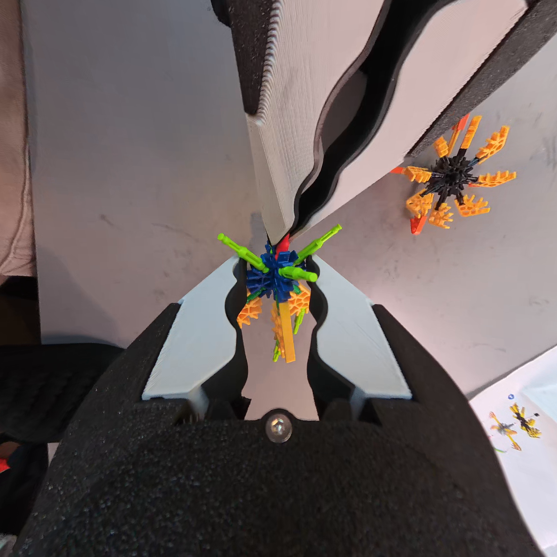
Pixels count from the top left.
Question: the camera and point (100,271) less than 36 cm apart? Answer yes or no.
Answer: yes

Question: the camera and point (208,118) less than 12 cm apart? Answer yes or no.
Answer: no

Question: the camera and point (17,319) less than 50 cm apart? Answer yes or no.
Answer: yes

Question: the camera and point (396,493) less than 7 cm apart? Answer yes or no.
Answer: yes

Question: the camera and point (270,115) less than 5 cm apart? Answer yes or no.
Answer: no

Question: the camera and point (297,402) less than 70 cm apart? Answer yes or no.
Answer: yes

